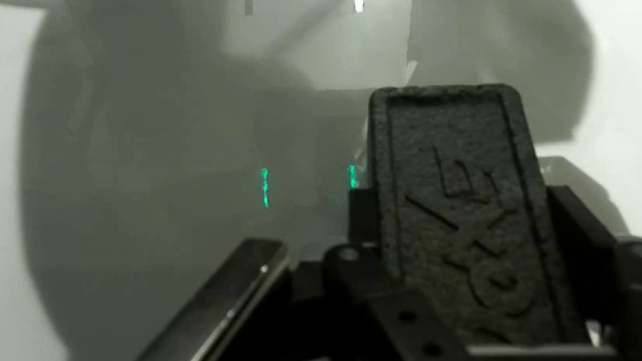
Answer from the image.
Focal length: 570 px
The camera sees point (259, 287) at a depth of 110 millimetres.
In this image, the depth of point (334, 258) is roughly 122 millimetres.
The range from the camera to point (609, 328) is 116 millimetres.
